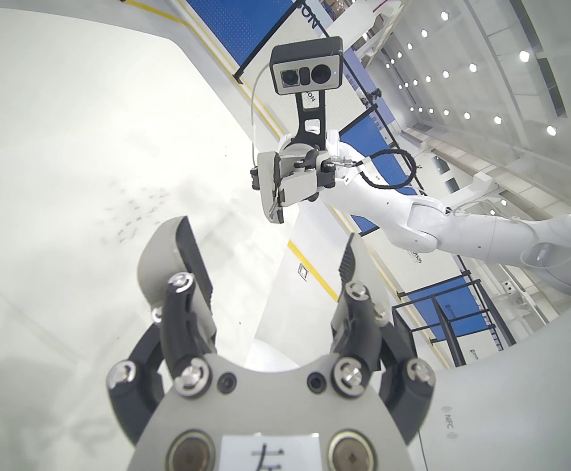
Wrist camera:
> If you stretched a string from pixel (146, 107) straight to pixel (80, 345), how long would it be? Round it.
0.38 m
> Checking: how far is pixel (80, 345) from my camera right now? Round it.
0.18 m
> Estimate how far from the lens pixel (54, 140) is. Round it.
0.23 m
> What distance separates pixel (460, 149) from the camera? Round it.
6.14 m
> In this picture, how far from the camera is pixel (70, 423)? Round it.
0.15 m
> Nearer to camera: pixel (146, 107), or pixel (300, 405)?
pixel (300, 405)
